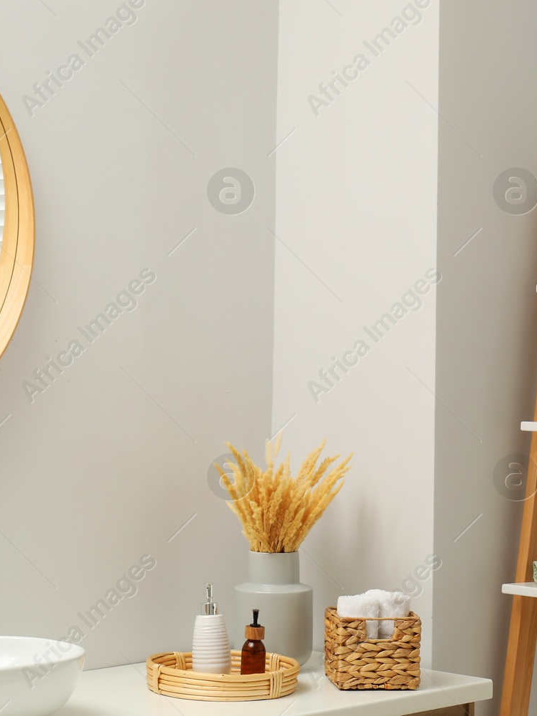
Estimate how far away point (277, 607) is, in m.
4.181
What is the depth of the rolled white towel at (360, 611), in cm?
407.8
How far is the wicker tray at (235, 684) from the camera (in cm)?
397.8
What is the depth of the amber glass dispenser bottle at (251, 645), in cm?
403.5
